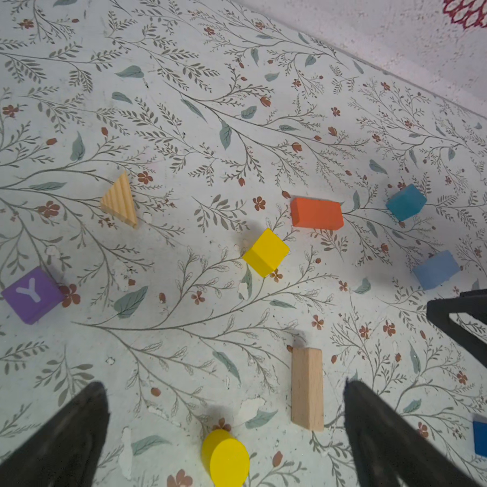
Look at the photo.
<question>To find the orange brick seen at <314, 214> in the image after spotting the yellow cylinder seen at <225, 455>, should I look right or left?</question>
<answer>Right</answer>
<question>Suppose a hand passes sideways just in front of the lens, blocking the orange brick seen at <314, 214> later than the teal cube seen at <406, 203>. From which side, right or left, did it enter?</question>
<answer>Right</answer>
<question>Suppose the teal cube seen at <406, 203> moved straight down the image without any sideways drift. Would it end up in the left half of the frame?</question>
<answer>No</answer>
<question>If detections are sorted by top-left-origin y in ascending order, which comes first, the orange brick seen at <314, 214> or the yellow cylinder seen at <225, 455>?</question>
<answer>The orange brick</answer>
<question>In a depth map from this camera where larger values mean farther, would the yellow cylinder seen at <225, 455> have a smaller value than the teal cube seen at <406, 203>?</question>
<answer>Yes</answer>
